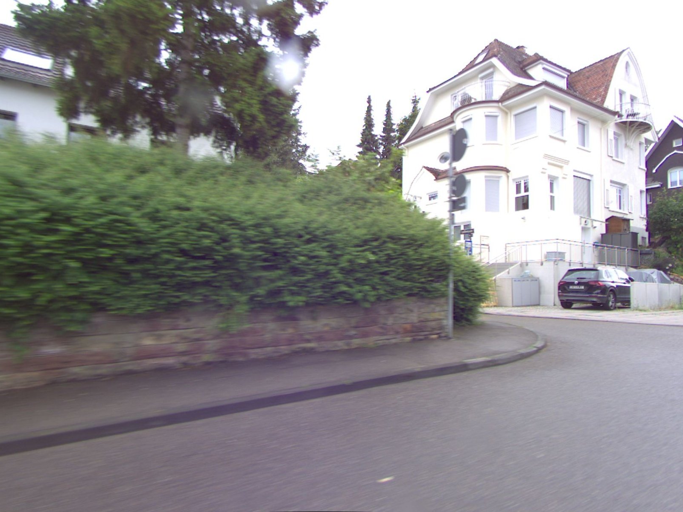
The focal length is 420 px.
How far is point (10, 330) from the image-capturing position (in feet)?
14.3

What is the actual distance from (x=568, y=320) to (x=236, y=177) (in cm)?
971

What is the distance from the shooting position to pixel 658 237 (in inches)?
1001

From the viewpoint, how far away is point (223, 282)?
18.7 ft

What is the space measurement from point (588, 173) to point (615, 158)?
326 cm

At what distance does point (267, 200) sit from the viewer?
5.85 meters

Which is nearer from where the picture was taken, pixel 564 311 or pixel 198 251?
pixel 198 251

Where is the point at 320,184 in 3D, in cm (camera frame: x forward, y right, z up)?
(774, -39, 127)

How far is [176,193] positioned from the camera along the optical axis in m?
5.64

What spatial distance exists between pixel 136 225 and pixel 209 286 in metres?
1.19

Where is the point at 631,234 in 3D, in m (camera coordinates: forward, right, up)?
(23.96, 15.96, 1.15)

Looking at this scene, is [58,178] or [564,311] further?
[564,311]

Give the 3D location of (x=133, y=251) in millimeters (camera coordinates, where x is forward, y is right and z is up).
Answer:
(5027, -2548, 53)

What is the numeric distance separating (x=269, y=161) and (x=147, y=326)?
392cm

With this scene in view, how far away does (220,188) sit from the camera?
608cm

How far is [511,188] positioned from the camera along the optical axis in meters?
24.2

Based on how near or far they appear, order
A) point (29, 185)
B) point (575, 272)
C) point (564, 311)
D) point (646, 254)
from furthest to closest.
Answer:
point (646, 254) → point (575, 272) → point (564, 311) → point (29, 185)

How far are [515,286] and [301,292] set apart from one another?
15450 millimetres

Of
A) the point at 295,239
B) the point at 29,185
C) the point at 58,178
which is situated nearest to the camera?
the point at 29,185

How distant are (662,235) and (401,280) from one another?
81.1ft

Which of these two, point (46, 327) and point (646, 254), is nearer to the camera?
point (46, 327)

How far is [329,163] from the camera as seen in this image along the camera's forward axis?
27.4ft

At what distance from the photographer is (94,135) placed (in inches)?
224
